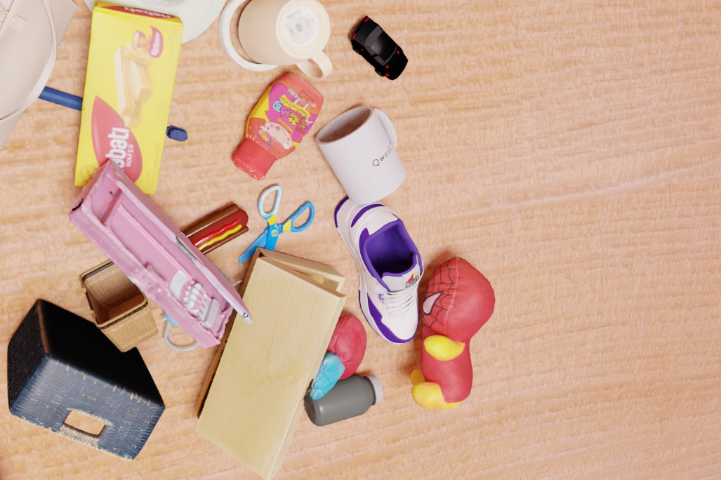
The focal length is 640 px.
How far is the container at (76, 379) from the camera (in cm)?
72.3
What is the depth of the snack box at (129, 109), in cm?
70.9
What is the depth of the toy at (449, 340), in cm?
92.9
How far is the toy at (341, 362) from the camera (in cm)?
90.0
